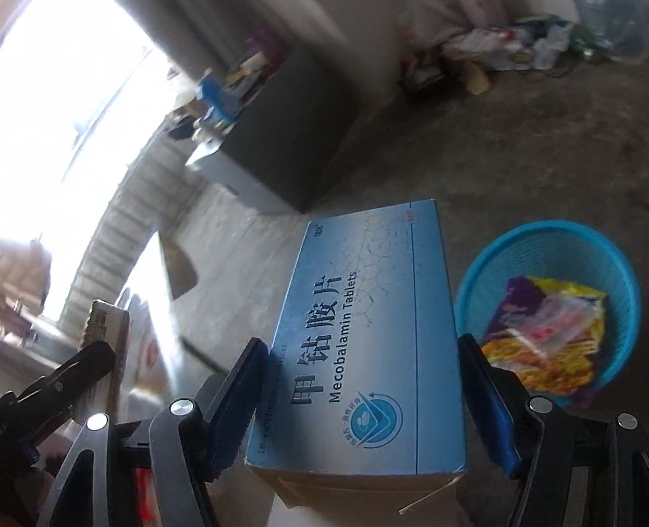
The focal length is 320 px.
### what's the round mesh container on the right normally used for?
It's normally used for holding trash or small household items.

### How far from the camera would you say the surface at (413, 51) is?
approx. 98 cm

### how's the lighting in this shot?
Dim room, overexposed window at upper left

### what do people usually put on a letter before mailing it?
A postage stamp

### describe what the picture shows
A blue box of Mecobalamin Tablets sits between black gripper fingers, with a blue basket holding a colourful wrapper on the right and a cluttered room with a bright window behind.

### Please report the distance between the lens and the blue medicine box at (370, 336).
approx. 10 cm

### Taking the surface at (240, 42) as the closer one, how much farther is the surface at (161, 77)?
approx. 63 cm

